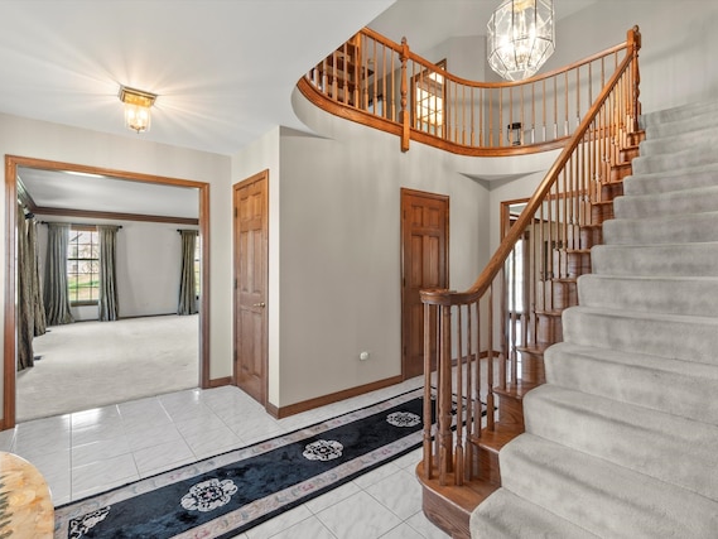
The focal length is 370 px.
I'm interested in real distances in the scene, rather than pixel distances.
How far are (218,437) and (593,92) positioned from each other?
615cm

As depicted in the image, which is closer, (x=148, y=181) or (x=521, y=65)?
(x=521, y=65)

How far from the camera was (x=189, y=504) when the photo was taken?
2.05 metres

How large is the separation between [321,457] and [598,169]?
10.7ft

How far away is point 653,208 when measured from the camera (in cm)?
276

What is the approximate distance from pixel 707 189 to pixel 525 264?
1483 millimetres

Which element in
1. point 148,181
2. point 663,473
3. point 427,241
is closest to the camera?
point 663,473

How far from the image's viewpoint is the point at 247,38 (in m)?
1.99

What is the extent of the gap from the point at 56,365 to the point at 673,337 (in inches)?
252

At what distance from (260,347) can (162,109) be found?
2.16 metres

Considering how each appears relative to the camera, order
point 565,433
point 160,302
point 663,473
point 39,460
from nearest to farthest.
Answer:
point 663,473, point 565,433, point 39,460, point 160,302

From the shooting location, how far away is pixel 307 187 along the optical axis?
334 centimetres

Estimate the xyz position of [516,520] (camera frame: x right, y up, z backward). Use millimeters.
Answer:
(663, -1057, -1565)

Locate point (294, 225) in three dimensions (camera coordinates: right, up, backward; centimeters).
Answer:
(-57, 39, -326)

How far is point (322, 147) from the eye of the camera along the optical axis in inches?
135

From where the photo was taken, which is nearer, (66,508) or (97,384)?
(66,508)

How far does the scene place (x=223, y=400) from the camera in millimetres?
3607

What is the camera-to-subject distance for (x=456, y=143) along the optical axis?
4.67 m

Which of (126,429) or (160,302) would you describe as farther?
(160,302)

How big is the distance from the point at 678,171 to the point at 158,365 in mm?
5887

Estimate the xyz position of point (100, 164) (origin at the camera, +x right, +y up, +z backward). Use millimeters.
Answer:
(-2367, 958, -3394)

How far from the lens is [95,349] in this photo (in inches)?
233

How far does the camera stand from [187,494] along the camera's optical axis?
2139mm
